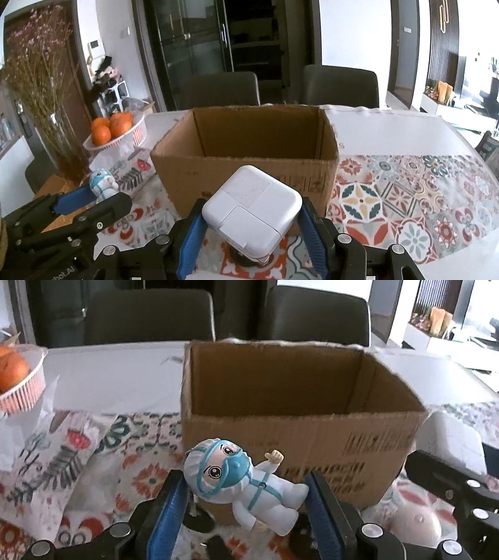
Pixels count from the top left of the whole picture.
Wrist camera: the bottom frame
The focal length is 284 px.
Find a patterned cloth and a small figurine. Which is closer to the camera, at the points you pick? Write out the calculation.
Patterned cloth: at (46, 475), depth ≈ 25.5 cm
Small figurine: at (244, 484), depth ≈ 10.4 cm
Depths: 10.4 < 25.5
Answer: small figurine
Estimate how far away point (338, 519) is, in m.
0.08
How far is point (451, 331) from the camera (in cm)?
227.1
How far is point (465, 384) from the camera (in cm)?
66.6
